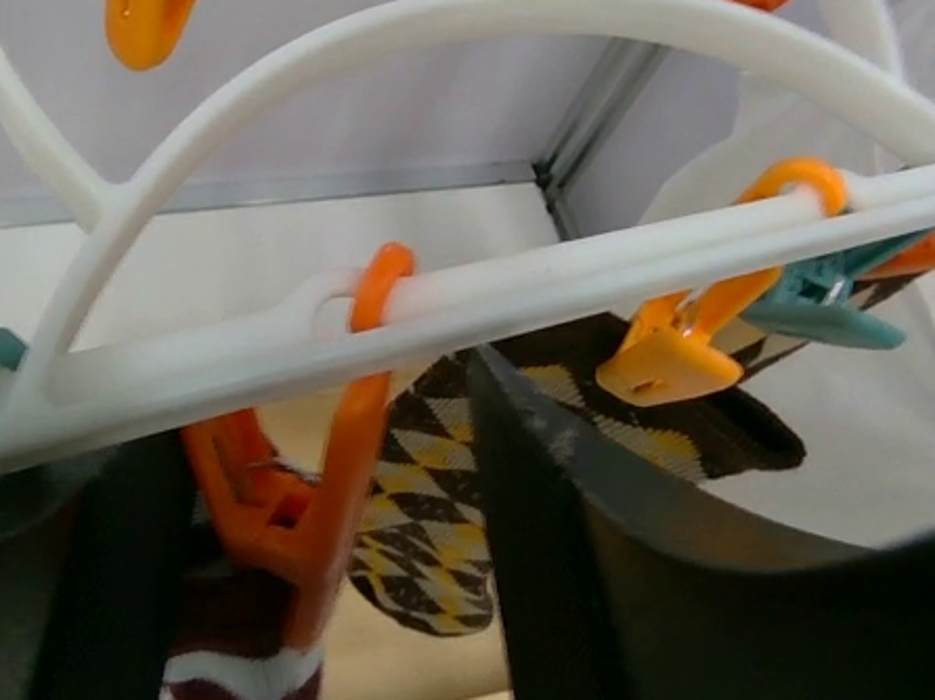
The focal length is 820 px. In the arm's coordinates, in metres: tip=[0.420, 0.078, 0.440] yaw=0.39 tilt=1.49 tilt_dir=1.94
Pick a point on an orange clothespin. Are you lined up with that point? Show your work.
Orange clothespin: pixel (284, 525)
Spot straight below the gripper: (221, 682)
Offset right in the picture ≈ -0.009 m (measured in the arm's xy plane; from this camera angle, the point appears right of the landing spot)
Offset up in the picture ≈ -0.032 m (measured in the arm's xy plane; from this camera angle, the point appears above the landing spot)
Picture right, in the arm's axes = (cos(yaw), sin(yaw)) = (cos(0.39), sin(0.39)) = (0.925, 0.380)
Picture up, in the arm's axes = (-sin(yaw), cos(yaw)) = (-0.380, 0.925)
Move = offset right × picture right + offset up × picture up = -0.009 × (0.925, 0.380) + (-0.032) × (-0.380, 0.925) = (0.004, -0.033) m
Target = tip + move = (0.420, 0.078) + (0.004, -0.033) = (0.424, 0.045) m
Distance to move = √(0.004² + (-0.033)²) = 0.033 m
Lined up (within 0.02 m)? 0.033 ≥ 0.02, so no
